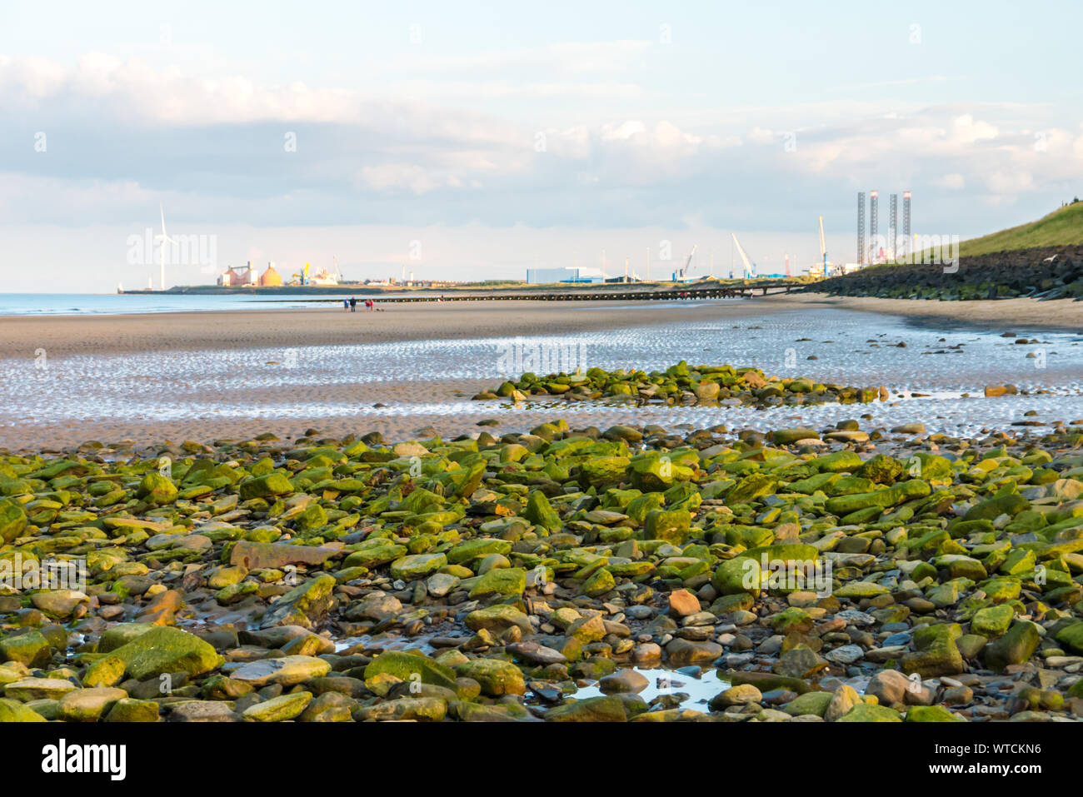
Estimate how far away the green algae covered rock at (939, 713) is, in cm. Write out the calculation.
Opposite edges: (905, 718), (964, 718)
Actual size ~ 30.4 cm
Apparent size = 964 - 905 = 59 px
Focal length ~ 900 px
Distance = focal length * actual size / apparent size = 900 * 30.4 / 59 = 463.7 cm
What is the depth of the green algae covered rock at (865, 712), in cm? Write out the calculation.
Opposite edges: (837, 719), (901, 718)
Actual size ~ 32.3 cm
Apparent size = sqrt((901 - 837)**2 + (719 - 718)**2) = 64 px
Distance = focal length * actual size / apparent size = 900 * 32.3 / 64 = 454.2 cm
